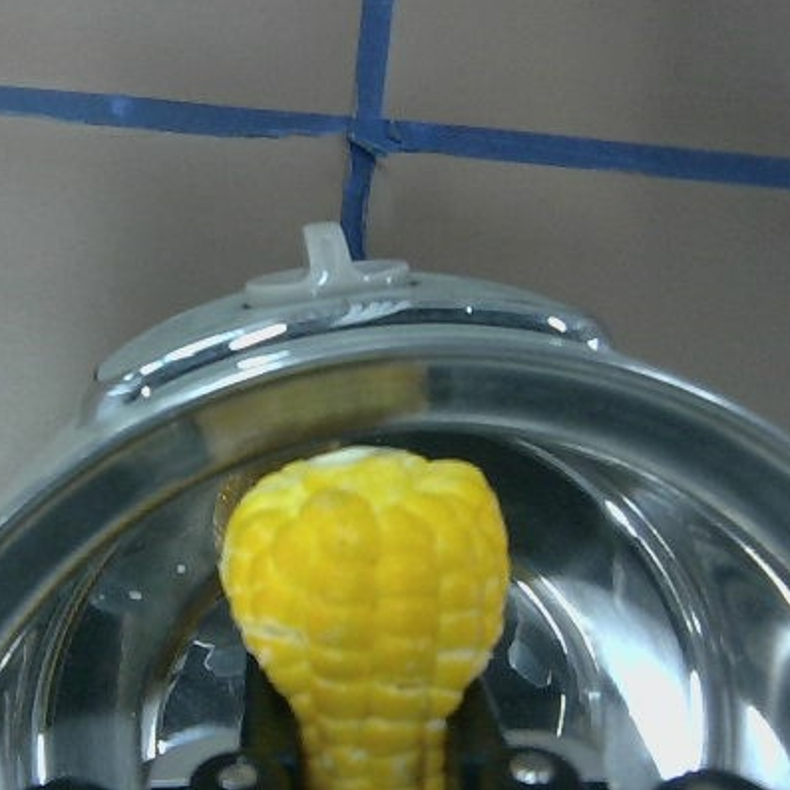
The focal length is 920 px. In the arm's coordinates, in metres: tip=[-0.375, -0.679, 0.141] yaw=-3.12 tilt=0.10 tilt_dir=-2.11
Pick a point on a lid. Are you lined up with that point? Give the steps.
Lid: pixel (727, 526)
Going straight down, the gripper lands at: (355, 696)
Error right in the image ≈ 0.080 m
Error up in the image ≈ 0.022 m
Image right, in the arm's axes = (cos(yaw), sin(yaw)) = (cos(-3.12), sin(-3.12)) = (-1.000, -0.022)
Image up, in the arm's axes = (-sin(yaw), cos(yaw)) = (0.022, -1.000)
Move = error right × image right + error up × image up = 0.080 × (-1.000, -0.022) + 0.022 × (0.022, -1.000) = (-0.080, -0.024) m
Target = tip + move = (-0.375, -0.679) + (-0.080, -0.024) = (-0.455, -0.703) m
Distance to move = √((-0.080)² + (-0.024)²) = 0.084 m
Lined up (within 0.02 m)? 0.084 ≥ 0.02, so no
